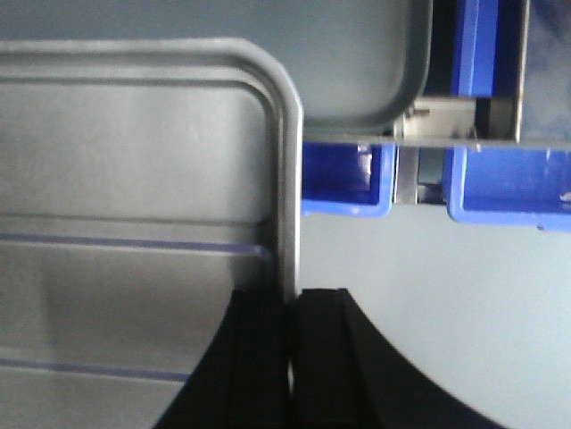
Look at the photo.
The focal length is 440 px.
Along the viewing direction, how far away is the spot at pixel x=11, y=312?
Options: 24.6 cm | 8.2 cm | 14.2 cm | 4.7 cm
14.2 cm
The spot at pixel x=505, y=279 from the spot at pixel x=326, y=105, distance?
Options: 87.6 cm | 129.7 cm | 59.2 cm | 192.2 cm
87.6 cm
Which has the larger depth value, the spot at pixel x=278, y=417 or the spot at pixel x=235, y=232?
Options: the spot at pixel x=278, y=417 | the spot at pixel x=235, y=232
the spot at pixel x=235, y=232
Find the depth of the spot at pixel x=326, y=105.
Options: 25.6 cm | 15.0 cm | 43.5 cm
25.6 cm
Can you tell me which is farther away, the spot at pixel x=337, y=95 or the spot at pixel x=505, y=279?
Options: the spot at pixel x=505, y=279 | the spot at pixel x=337, y=95
the spot at pixel x=505, y=279
